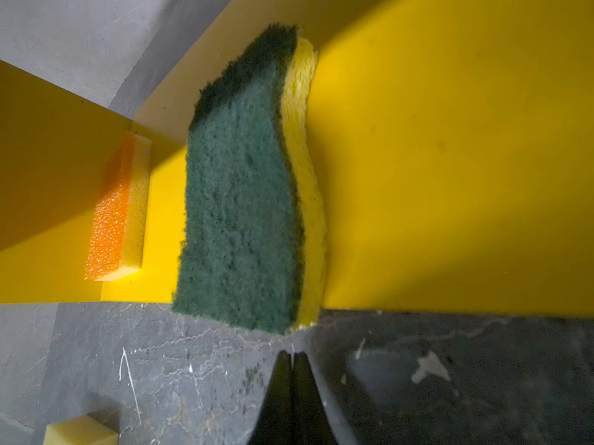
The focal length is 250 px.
please estimate depth for the dark-green scourer at (241, 193)
Report lengths in inches. -> 3.7 in
the depth at the spot at pixel (199, 228)? Report lengths in inches. -> 4.3 in
What's the camera depth reading for the spot at pixel (118, 388)? Report lengths in inches. -> 8.5 in
How far does the spot at pixel (551, 45) lie from the point of view of this shot? Report lengths in inches. -> 2.5 in
How far away from the viewer does the spot at pixel (520, 32) sit? Report lengths in inches. -> 2.7 in
I need the actual distance from the dark-green scourer at (241, 193) to the spot at pixel (199, 228), not the on-screen one. Report lengths in inches. -> 1.2 in
Please compare the spot at pixel (444, 273) and the spot at pixel (332, 101) and say which is nearer to the camera. -> the spot at pixel (444, 273)
